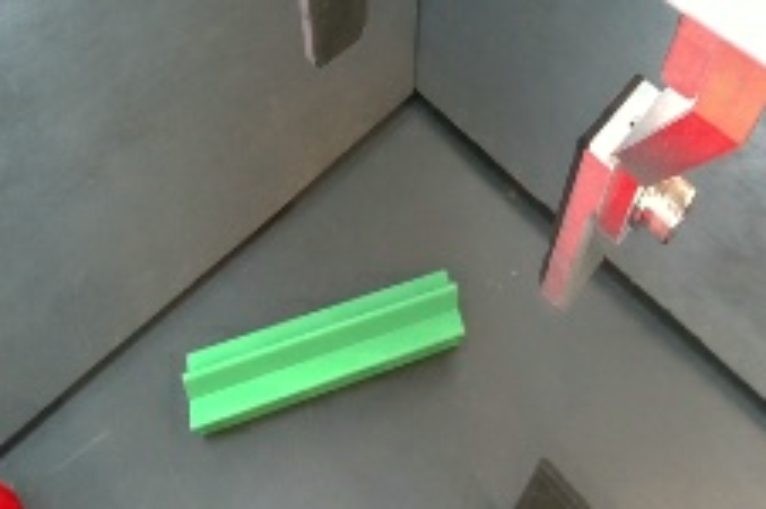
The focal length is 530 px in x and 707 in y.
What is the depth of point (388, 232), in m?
0.356
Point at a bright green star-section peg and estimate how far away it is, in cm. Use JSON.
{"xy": [327, 354], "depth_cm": 28.9}
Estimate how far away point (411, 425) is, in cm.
29.3
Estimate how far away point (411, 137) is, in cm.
39.6
